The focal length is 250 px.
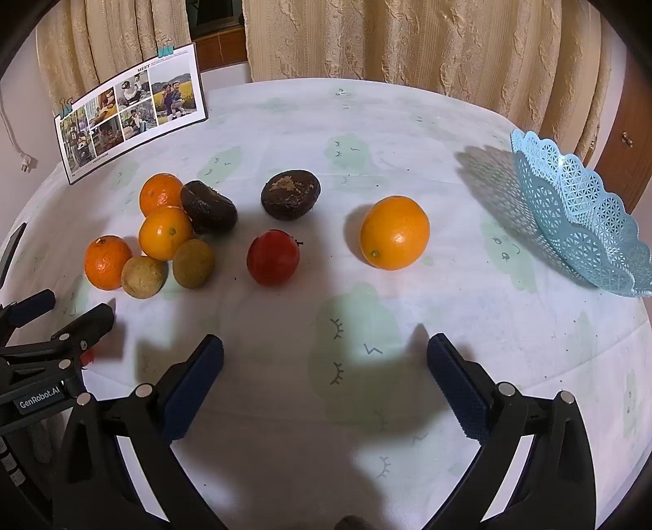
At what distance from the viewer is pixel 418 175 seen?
19.7 centimetres

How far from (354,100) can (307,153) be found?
0.644 ft

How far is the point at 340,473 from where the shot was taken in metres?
0.08

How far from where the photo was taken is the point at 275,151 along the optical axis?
22.3cm

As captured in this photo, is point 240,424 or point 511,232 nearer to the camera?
point 240,424

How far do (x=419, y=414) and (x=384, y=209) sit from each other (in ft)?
0.33

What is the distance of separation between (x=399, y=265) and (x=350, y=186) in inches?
3.49

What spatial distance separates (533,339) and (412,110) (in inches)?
13.56

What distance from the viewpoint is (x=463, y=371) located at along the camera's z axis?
7.4 centimetres

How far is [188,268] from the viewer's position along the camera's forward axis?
0.398 feet

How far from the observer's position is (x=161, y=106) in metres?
0.27

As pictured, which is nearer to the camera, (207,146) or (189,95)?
(207,146)

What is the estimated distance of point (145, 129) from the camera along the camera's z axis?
0.28m

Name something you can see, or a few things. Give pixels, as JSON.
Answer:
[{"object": "basket", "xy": [578, 228]}]

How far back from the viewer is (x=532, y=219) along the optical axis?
16.9 centimetres

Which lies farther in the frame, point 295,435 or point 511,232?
point 511,232

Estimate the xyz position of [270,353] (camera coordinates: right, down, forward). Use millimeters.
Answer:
(-25, 41, 112)

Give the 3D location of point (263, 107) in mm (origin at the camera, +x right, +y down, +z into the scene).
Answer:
(-91, -243, 317)
